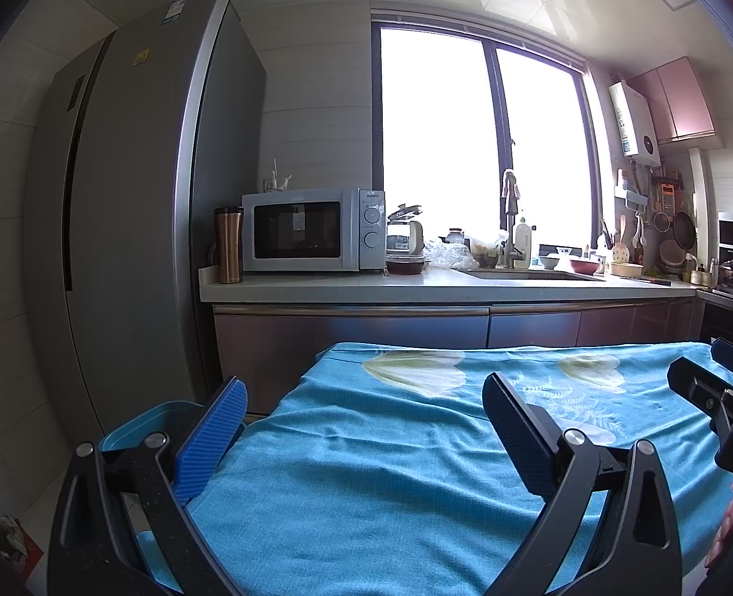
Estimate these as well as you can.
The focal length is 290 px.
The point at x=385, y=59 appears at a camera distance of 45.5 inches.
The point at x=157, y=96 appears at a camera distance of 18.9 inches.
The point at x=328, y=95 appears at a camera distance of 43.3 inches.
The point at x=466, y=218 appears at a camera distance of 52.6 inches.
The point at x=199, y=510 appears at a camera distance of 6.0 inches.
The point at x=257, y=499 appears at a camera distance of 7.1 inches.
